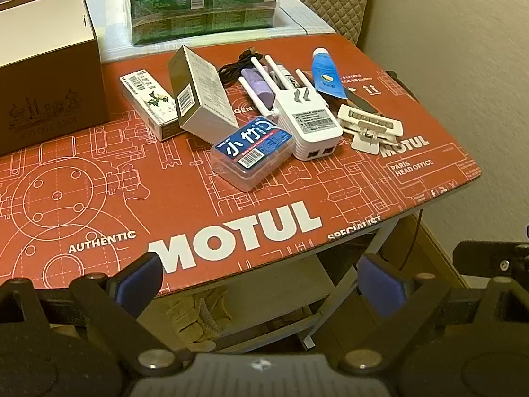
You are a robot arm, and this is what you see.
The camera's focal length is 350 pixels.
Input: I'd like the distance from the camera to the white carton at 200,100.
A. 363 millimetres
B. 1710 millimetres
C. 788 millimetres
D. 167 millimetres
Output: A
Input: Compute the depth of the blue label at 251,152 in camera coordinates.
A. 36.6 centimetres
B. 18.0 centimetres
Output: A
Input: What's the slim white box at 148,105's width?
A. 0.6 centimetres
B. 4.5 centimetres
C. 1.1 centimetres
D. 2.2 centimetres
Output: B
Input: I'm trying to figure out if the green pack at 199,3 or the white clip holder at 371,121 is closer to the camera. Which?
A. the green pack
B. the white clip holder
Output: B
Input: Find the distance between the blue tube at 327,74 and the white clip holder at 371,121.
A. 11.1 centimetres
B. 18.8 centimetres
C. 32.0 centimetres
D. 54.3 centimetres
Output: A
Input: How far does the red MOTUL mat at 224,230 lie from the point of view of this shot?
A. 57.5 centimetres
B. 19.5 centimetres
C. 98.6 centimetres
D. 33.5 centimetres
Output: D
